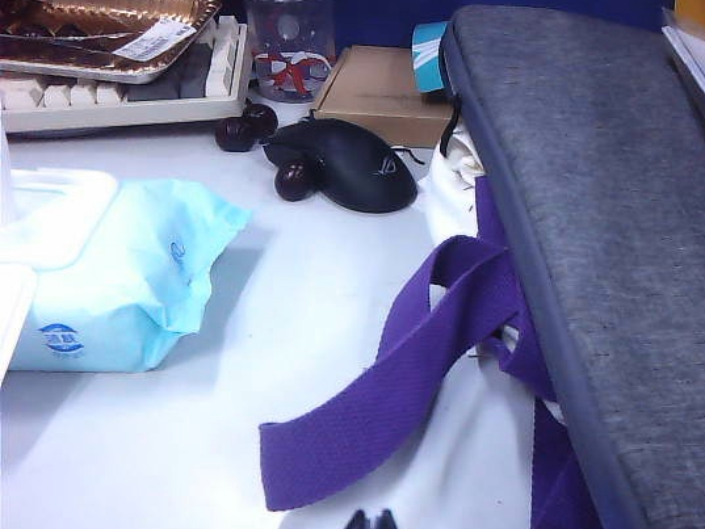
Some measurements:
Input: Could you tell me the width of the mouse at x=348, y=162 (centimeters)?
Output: The breadth of the mouse at x=348, y=162 is about 5.6 cm.
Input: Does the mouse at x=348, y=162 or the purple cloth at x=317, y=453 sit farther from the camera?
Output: Comparing how far the mouse at x=348, y=162 and the purple cloth at x=317, y=453 are from the camera, the farther is the mouse.
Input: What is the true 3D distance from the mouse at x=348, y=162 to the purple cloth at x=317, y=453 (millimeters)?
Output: Straight-line distance, the mouse at x=348, y=162 to the purple cloth at x=317, y=453: 247 mm.
